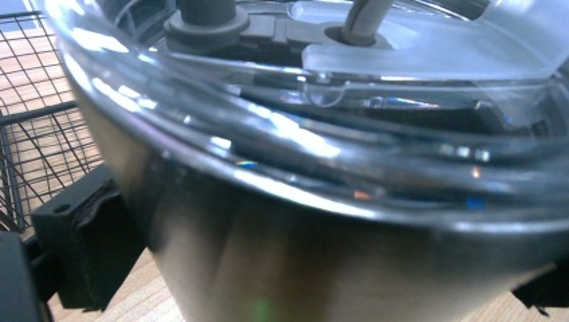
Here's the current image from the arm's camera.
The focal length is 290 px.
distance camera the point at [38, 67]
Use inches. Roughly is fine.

Depth: 12 inches.

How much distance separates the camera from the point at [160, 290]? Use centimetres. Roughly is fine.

Its depth is about 17 centimetres.

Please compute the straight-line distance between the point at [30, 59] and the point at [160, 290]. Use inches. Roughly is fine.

Somewhere around 13 inches.

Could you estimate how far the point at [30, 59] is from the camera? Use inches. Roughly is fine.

The camera is 13 inches from the point at [30, 59].

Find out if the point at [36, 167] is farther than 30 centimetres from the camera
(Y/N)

N

